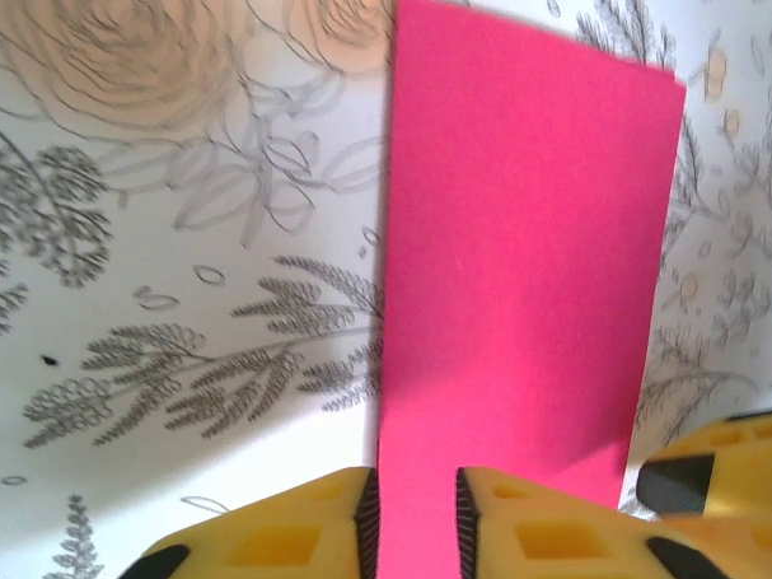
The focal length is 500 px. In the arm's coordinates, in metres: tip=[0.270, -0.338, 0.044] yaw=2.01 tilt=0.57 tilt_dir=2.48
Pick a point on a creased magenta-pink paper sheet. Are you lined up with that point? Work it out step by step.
Creased magenta-pink paper sheet: at (536, 140)
Going straight down, the gripper lands at: (357, 430)
Offset right in the picture ≈ 0.050 m
Offset up in the picture ≈ 0.068 m
Picture right, in the arm's axes = (cos(yaw), sin(yaw)) = (cos(2.01), sin(2.01)) = (-0.425, 0.905)
Picture up, in the arm's axes = (-sin(yaw), cos(yaw)) = (-0.905, -0.425)
Move = offset right × picture right + offset up × picture up = 0.050 × (-0.425, 0.905) + 0.068 × (-0.905, -0.425) = (-0.083, 0.016) m
Target = tip + move = (0.270, -0.338) + (-0.083, 0.016) = (0.187, -0.322) m
Distance to move = √((-0.083)² + 0.016²) = 0.085 m
Lined up (within 0.02 m)? 0.085 ≥ 0.02, so no
